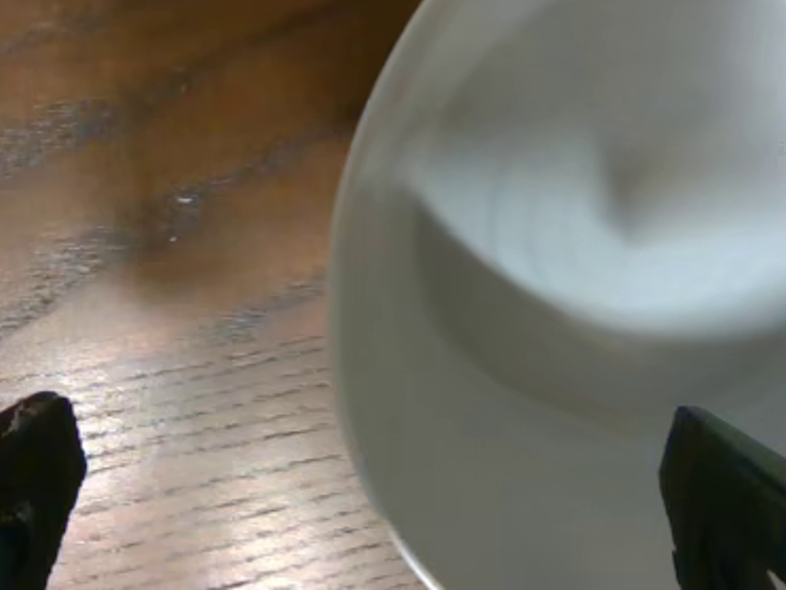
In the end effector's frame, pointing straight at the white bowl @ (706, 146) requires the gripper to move up.
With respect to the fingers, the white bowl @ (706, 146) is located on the right.
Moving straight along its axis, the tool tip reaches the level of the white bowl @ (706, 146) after 4.9 centimetres.
